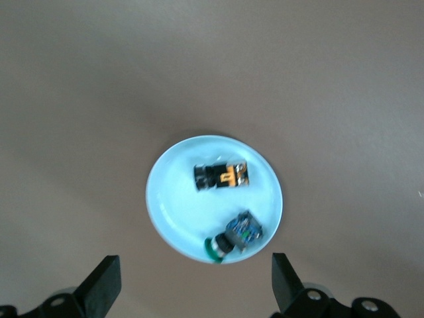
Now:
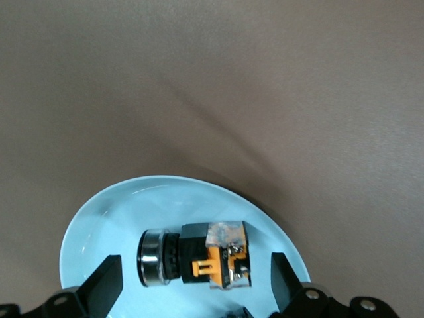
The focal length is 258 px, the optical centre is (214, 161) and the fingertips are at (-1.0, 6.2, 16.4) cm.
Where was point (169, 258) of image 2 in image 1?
[209, 175]
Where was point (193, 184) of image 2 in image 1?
[218, 140]
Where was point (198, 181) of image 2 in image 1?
[221, 137]
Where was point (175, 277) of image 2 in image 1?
[213, 185]
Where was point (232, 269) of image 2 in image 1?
[239, 177]
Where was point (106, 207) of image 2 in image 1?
[169, 159]
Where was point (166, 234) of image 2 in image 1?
[206, 166]
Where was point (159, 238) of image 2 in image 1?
[202, 168]
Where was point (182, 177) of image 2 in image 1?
[212, 136]
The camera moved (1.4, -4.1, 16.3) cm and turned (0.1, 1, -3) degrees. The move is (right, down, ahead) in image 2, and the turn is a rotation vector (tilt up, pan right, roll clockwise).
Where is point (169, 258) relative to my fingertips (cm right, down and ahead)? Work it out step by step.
Same point in image 1: (209, 175)
Lens distortion: small
With the camera's turn undone = (209, 175) rotated by (-0.1, -1, 3) degrees = (204, 175)
Shift in y = 175 - 258 = -83 px
Pixels from centre = 175 - 161 = 14 px
Depth = (focal length × move down - pixels from centre × move ahead) / shift = (258 × (-4.1) - 14 × 16.3) / (-83) = (-1057.8 - 228.2) / (-83) = -1286 / (-83) = 15.5 cm
Right of the camera = (x - centre x) × depth / focal length = (169 - 214) × 15.5 / 258 = -2.7 cm
Down from the camera = (y - centre y) × depth / focal length = (258 - 161) × 15.5 / 258 = 5.8 cm
Offset = (right, down, depth) - fingertips = (-2.7, 5.8, 15.5) - (-1.0, 6.2, 16.4) = (-1.7, -0.4, -0.9) cm
Would closing now pinch that exact spot? yes
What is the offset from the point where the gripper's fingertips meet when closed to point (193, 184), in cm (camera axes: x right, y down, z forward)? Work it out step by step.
Same point in image 1: (218, 140)
Lens distortion: small
With the camera's turn undone = (218, 140) rotated by (-0.1, -1, 3) degrees = (215, 141)
Shift in y = 141 - 184 = -43 px
Pixels from centre = 141 - 161 = -20 px
Depth = (focal length × move down - pixels from centre × move ahead) / shift = (258 × (-4.1) - (-20) × 16.3) / (-43) = (-1057.8 - (-326)) / (-43) = -731.8 / (-43) = 17.0 cm
Right of the camera = (x - centre x) × depth / focal length = (193 - 214) × 17.0 / 258 = -1.4 cm
Down from the camera = (y - centre y) × depth / focal length = (184 - 161) × 17.0 / 258 = 1.5 cm
Offset = (right, down, depth) - fingertips = (-1.4, 1.5, 17.0) - (-1.0, 6.2, 16.4) = (-0.4, -4.7, 0.6) cm
Would closing now pinch that exact spot? no
